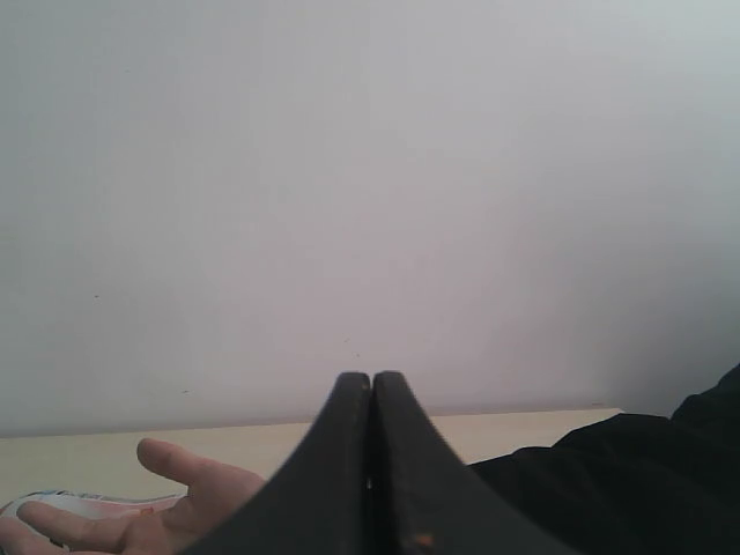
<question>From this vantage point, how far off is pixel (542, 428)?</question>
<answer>69.3 centimetres</answer>
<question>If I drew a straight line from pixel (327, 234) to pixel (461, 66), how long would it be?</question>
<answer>22.9 centimetres</answer>
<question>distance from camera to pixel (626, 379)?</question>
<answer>77.3 centimetres</answer>
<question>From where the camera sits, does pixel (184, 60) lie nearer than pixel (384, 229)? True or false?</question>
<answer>true</answer>
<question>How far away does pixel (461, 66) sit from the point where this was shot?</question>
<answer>59.9 centimetres</answer>
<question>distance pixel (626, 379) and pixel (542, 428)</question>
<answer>16.3 centimetres</answer>
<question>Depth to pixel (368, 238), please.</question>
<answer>64.8 centimetres</answer>
